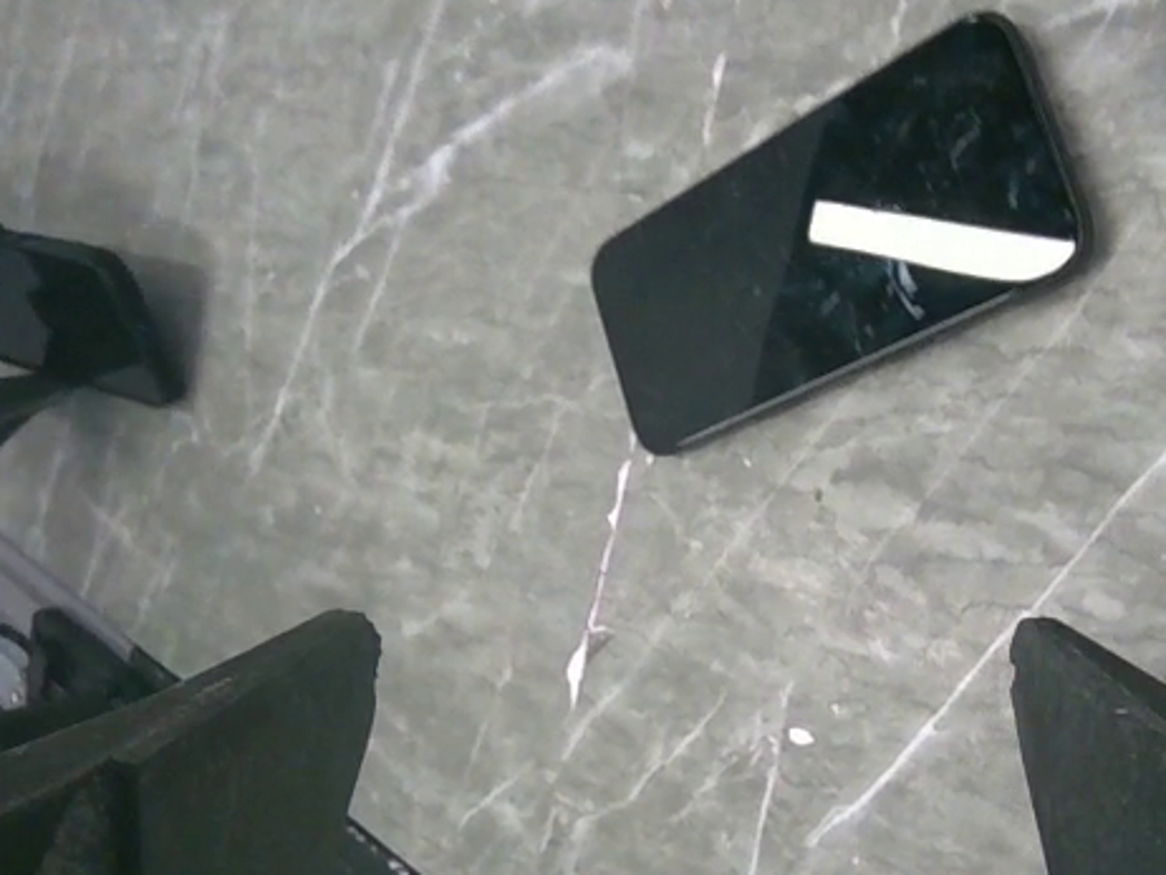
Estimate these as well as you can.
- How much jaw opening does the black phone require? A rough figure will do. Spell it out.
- sixty-nine millimetres
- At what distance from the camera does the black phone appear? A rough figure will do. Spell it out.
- two hundred eighty-two millimetres
